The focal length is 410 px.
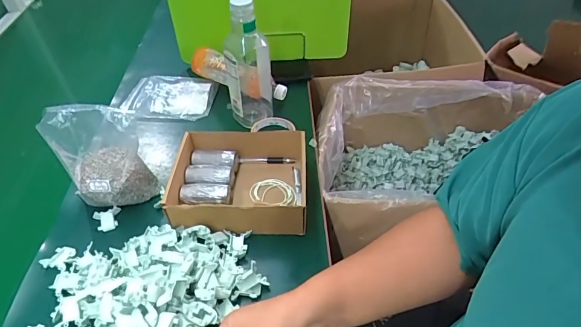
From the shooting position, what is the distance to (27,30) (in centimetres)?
132.1

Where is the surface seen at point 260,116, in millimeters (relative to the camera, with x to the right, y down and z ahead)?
(-61, -97, 833)

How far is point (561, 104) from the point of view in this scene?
31.1 centimetres

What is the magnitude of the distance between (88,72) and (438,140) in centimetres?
108.2

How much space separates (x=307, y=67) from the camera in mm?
981

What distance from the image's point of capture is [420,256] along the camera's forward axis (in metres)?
0.45

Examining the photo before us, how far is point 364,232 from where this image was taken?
72.0cm

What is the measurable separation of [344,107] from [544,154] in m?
0.68

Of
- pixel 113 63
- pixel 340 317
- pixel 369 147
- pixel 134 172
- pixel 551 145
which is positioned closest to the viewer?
pixel 551 145

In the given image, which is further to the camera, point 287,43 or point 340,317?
point 287,43

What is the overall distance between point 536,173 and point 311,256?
1.237 ft

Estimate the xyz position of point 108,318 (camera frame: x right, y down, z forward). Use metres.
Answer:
(-0.215, 0.183, 0.481)

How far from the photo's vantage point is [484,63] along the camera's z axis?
1005 mm

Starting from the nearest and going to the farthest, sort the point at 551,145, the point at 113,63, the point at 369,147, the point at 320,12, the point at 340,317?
the point at 551,145
the point at 340,317
the point at 320,12
the point at 369,147
the point at 113,63

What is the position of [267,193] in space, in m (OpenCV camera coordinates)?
(-0.039, 0.050, 0.688)

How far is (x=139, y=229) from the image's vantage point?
2.154 ft

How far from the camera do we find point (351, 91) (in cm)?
94.5

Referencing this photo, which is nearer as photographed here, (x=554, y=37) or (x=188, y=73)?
(x=188, y=73)

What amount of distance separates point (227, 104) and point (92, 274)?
432 mm

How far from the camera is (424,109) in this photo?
3.226 feet

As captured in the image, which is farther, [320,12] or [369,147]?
[369,147]

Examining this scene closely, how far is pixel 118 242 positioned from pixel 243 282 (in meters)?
0.22

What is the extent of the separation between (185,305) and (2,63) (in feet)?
4.02
